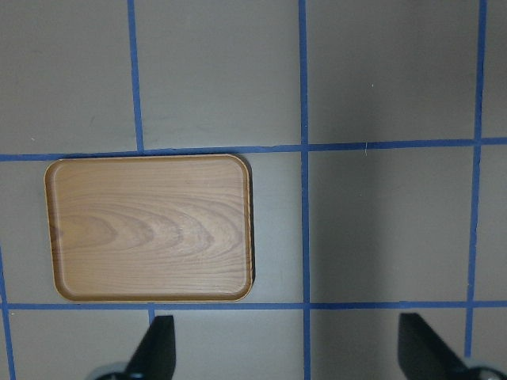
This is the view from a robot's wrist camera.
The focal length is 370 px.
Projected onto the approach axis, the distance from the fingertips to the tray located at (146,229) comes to three hundred ninety-three millimetres.
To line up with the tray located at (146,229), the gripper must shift left.
